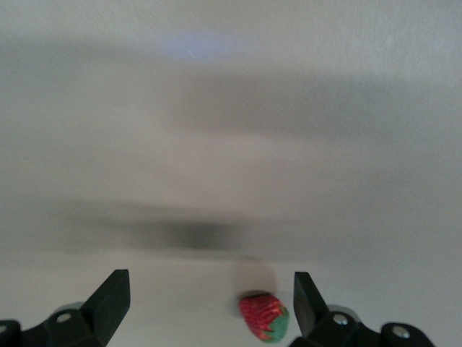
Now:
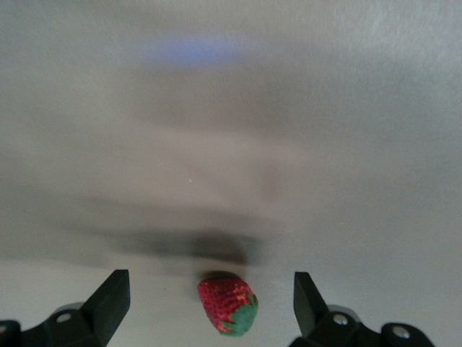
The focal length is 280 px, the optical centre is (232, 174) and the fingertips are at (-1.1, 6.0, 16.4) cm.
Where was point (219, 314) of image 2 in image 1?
[260, 325]
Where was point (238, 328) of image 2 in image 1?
[276, 335]
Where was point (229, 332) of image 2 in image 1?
[269, 339]
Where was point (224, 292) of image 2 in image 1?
[262, 307]
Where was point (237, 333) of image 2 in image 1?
[276, 339]
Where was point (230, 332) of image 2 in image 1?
[270, 339]
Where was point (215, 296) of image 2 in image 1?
[254, 311]
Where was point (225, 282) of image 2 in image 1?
[260, 299]
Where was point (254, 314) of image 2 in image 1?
[287, 323]
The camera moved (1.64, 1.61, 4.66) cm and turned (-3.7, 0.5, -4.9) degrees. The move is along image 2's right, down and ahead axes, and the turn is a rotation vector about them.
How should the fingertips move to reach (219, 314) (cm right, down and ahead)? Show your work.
Same point in image 1: (260, 325)
Lens distortion: small
With the camera's turn undone = (260, 325) rotated by (3.7, -0.5, 4.9) degrees = (245, 304)
Parallax in x = 245 - 219 = 26 px
Pixels from centre = 245 - 232 = 13 px
Depth = (focal length * move right - pixels from centre * move ahead) / parallax = (280 * 1.64 - 13 * 4.66) / 26 = (459.2 - 60.58) / 26 = 398.62 / 26 = 15.3 cm
Right of the camera = (x - centre x) * depth / focal length = (219 - 232) * 15.3 / 280 = -0.7 cm
Down from the camera = (y - centre y) * depth / focal length = (314 - 174) * 15.3 / 280 = 7.7 cm
Offset = (right, down, depth) - fingertips = (-0.7, 7.7, 15.3) - (-1.1, 6.0, 16.4) = (0.4, 1.7, -1.1) cm
Would closing now pinch that exact spot? maybe
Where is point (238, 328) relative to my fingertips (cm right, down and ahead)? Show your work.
Same point in image 1: (276, 335)
Lens distortion: small
With the camera's turn undone = (276, 335) rotated by (3.7, -0.5, 4.9) degrees = (259, 315)
Parallax in x = 259 - 238 = 21 px
Pixels from centre = 259 - 232 = 27 px
Depth = (focal length * move right - pixels from centre * move ahead) / parallax = (280 * 1.64 - 27 * 4.66) / 21 = (459.2 - 125.82) / 21 = 333.38 / 21 = 15.9 cm
Right of the camera = (x - centre x) * depth / focal length = (238 - 232) * 15.9 / 280 = 0.3 cm
Down from the camera = (y - centre y) * depth / focal length = (328 - 174) * 15.9 / 280 = 8.7 cm
Offset = (right, down, depth) - fingertips = (0.3, 8.7, 15.9) - (-1.1, 6.0, 16.4) = (1.4, 2.7, -0.5) cm
Would closing now pinch that exact spot? no
